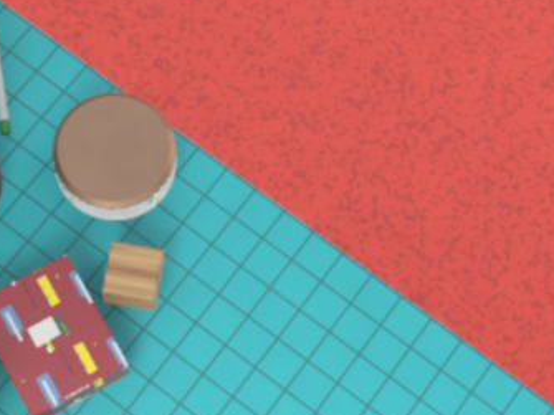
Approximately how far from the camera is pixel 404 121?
190.5cm

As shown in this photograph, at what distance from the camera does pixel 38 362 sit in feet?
2.91

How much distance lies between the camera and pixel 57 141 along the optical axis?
934 millimetres

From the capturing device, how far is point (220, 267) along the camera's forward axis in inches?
37.48

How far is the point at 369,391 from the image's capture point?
93.4 centimetres

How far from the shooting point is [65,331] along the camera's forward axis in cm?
89.5

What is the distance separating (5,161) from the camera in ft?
3.16
